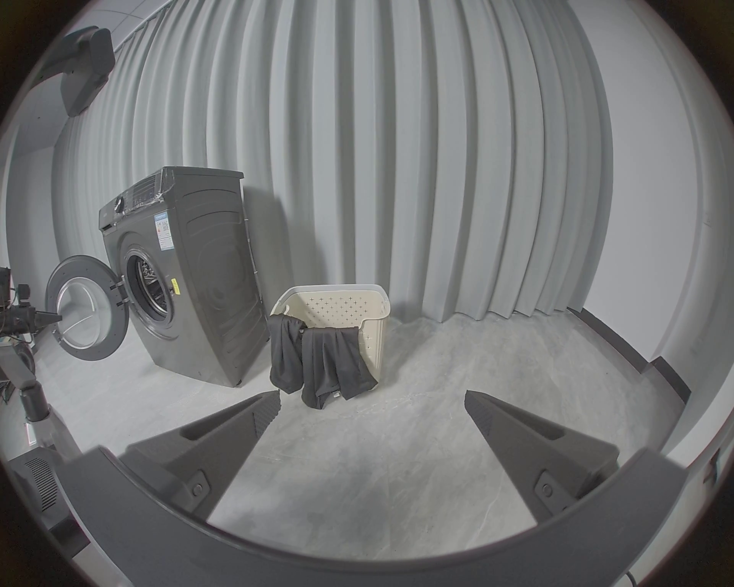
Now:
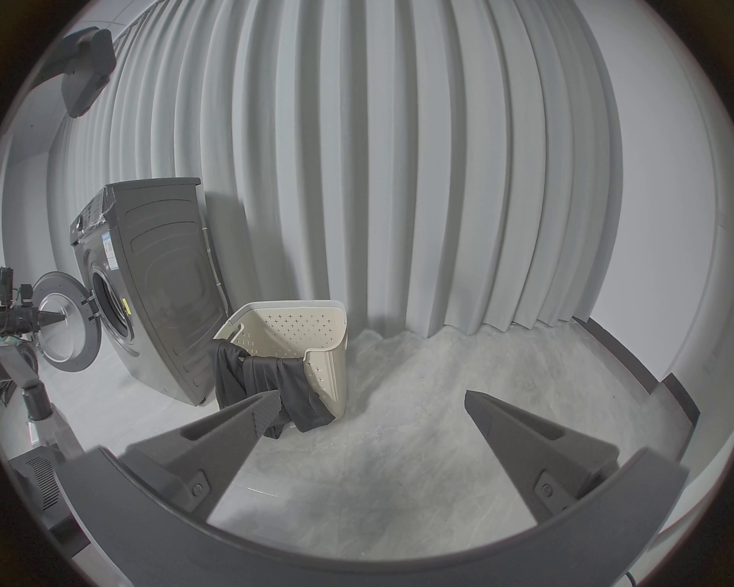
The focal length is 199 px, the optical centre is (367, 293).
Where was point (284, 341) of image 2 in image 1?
[322, 323]
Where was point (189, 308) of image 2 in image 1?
[233, 292]
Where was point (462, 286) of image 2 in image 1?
[471, 277]
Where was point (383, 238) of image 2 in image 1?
[407, 234]
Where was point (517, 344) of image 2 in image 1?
[519, 329]
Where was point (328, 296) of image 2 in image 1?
[354, 285]
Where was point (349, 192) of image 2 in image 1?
[380, 193]
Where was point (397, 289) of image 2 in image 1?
[417, 278]
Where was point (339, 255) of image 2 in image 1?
[368, 248]
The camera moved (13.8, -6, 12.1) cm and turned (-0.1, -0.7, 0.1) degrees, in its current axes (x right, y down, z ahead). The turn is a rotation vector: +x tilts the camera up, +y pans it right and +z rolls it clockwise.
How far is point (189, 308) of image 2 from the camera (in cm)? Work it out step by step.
Match in image 1: (233, 292)
Lens distortion: too large to triangulate
Depth by eye ≈ 59.2 cm
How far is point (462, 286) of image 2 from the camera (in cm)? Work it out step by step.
Match in image 1: (471, 277)
Lens distortion: too large to triangulate
Depth by eye ≈ 93.1 cm
